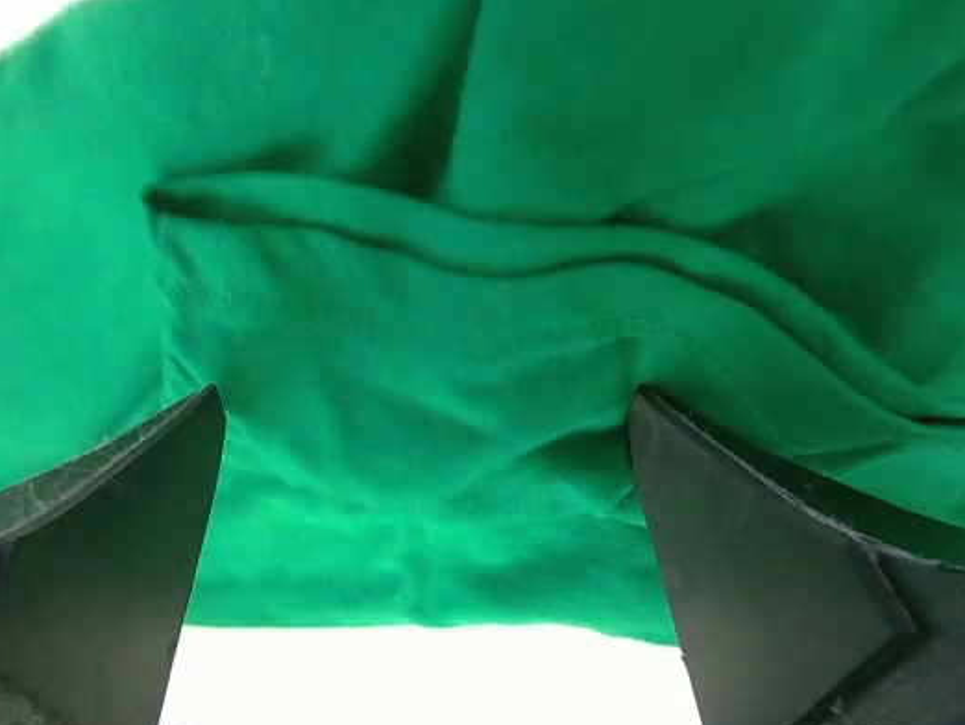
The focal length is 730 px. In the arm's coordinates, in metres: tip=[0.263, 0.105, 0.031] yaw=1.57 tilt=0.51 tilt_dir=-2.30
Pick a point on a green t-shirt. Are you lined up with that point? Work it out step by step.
Green t-shirt: at (588, 86)
Spot straight below the gripper: (425, 409)
Error right in the picture ≈ 0.025 m
Error up in the picture ≈ 0.066 m
Picture right, in the arm's axes = (cos(yaw), sin(yaw)) = (cos(1.57), sin(1.57)) = (0.001, 1.000)
Picture up, in the arm's axes = (-sin(yaw), cos(yaw)) = (-1.000, 0.001)
Move = error right · picture right + error up · picture up = 0.025 · (0.001, 1.000) + 0.066 · (-1.000, 0.001) = (-0.066, 0.025) m
New position = tip + move = (0.263, 0.105) + (-0.066, 0.025) = (0.197, 0.130) m
Length of the move = √((-0.066)² + 0.025²) = 0.071 m
Lined up (within 0.02 m)? 0.071 ≥ 0.02, so no
